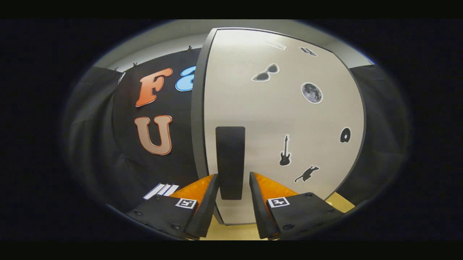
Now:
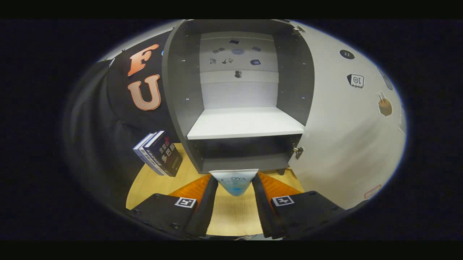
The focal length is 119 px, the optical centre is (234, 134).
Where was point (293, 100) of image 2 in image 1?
hidden
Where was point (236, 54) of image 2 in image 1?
hidden
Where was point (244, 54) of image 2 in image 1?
hidden
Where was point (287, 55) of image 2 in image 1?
hidden
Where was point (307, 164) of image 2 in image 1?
hidden
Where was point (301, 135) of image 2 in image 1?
hidden
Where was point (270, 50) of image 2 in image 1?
hidden
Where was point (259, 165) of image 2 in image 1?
hidden
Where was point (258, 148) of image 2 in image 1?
hidden
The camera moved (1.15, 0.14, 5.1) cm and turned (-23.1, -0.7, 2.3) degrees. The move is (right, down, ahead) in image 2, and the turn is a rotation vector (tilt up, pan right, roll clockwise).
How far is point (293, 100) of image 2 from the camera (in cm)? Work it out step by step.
Match in image 1: hidden, so can't triangulate
Depth by eye ≈ 40.1 cm
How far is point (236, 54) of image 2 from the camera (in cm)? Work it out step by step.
Match in image 1: hidden, so can't triangulate
Depth by eye ≈ 43.1 cm
